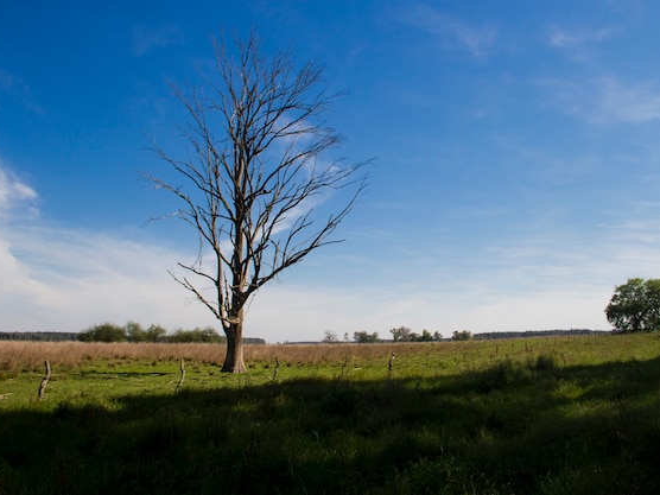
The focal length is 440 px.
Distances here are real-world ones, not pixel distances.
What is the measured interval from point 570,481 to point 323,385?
836 centimetres

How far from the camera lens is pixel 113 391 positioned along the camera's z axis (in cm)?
1490

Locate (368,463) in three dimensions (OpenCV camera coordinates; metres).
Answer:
(0.55, 3.10, 6.36)

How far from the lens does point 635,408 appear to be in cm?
814

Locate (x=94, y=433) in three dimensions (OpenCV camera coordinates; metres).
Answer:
(-4.19, 3.32, 7.97)

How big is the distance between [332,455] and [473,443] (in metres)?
2.33

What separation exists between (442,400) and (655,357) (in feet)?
55.0

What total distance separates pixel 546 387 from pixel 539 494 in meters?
8.01

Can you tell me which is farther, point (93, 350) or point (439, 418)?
point (93, 350)

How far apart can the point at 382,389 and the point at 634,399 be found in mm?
5570

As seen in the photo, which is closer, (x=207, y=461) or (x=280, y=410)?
(x=207, y=461)

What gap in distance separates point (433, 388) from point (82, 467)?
29.2 feet

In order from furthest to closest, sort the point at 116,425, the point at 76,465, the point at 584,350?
1. the point at 584,350
2. the point at 116,425
3. the point at 76,465

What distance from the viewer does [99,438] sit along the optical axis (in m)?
7.70

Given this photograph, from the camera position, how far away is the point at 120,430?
804 cm

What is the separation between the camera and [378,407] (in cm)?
958

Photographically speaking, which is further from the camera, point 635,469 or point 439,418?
point 439,418

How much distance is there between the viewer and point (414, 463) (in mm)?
6024

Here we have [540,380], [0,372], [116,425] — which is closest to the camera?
[116,425]

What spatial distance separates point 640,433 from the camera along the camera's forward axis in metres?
6.59

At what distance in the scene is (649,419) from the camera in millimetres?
7215

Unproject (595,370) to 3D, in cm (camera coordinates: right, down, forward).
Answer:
(942, 439, 1563)

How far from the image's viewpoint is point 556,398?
10.6 m
